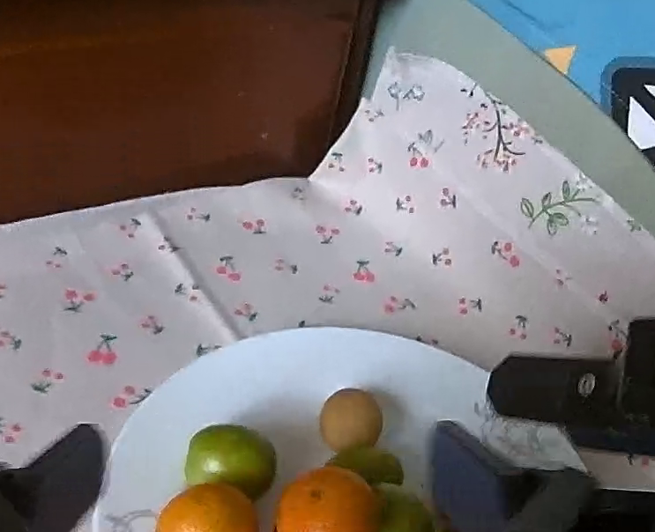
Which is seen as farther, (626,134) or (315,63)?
(315,63)

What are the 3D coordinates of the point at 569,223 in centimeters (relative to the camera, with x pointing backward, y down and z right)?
(-31.3, -2.1, 12.1)

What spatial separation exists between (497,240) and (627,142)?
0.304ft

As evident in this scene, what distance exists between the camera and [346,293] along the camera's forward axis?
35.3cm

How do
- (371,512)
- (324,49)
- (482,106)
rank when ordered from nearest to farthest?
(371,512), (482,106), (324,49)

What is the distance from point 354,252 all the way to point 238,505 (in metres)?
0.205

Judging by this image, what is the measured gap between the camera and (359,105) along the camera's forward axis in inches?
16.81

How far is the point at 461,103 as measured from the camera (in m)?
0.358

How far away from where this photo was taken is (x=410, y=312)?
1.155ft

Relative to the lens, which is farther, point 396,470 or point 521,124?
point 521,124

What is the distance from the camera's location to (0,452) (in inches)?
9.01

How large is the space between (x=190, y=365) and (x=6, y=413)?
0.266ft

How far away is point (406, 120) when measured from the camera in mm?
386

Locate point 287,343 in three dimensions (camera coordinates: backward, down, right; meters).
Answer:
(-0.293, 0.035, -0.018)

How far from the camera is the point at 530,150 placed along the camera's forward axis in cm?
32.6

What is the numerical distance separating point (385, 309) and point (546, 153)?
0.386ft

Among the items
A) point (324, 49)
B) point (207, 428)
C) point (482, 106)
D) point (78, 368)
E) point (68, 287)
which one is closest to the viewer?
point (207, 428)

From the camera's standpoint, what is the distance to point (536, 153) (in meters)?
0.324

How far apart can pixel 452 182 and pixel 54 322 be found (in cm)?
22.4

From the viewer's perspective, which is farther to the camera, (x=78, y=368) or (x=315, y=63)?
(x=315, y=63)

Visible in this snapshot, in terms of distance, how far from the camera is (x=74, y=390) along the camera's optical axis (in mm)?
262

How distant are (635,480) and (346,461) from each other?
155 millimetres

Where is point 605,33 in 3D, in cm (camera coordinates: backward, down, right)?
(-28.1, -11.0, 13.4)
